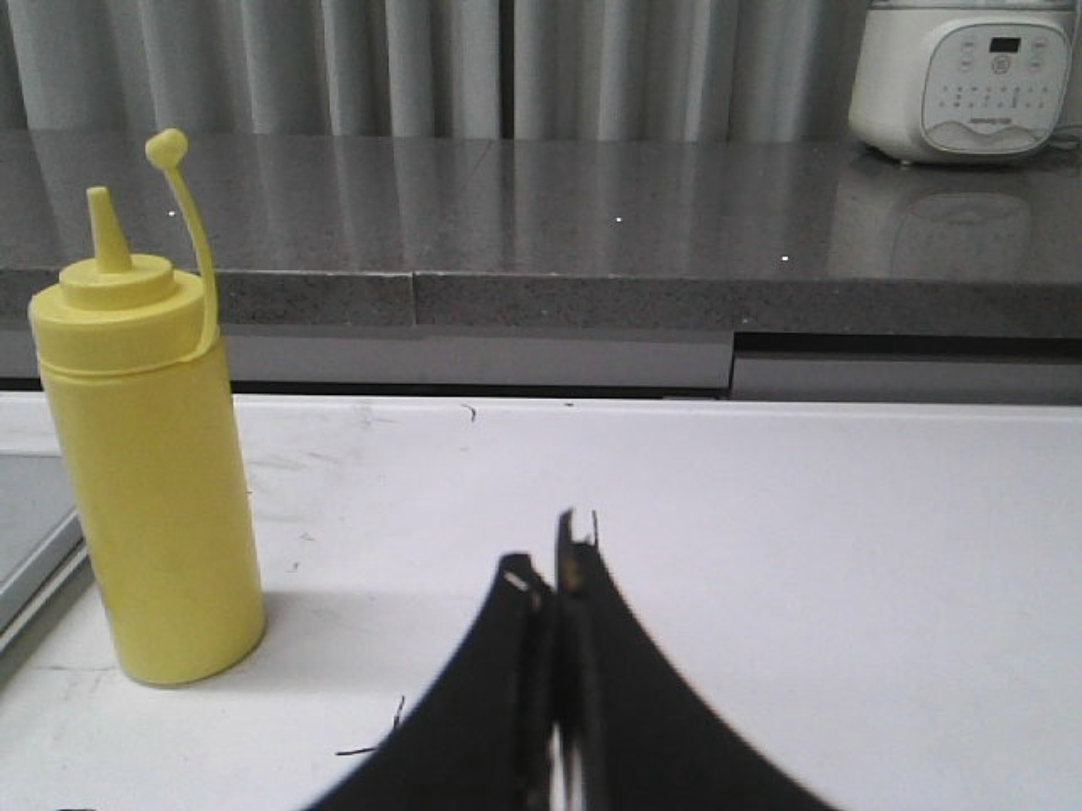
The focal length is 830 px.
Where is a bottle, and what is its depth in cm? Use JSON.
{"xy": [153, 465], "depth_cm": 30.7}
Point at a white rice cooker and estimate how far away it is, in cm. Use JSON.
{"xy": [964, 76], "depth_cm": 82.1}
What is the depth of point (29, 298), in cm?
57.6
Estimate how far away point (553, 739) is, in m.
0.10
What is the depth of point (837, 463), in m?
0.52
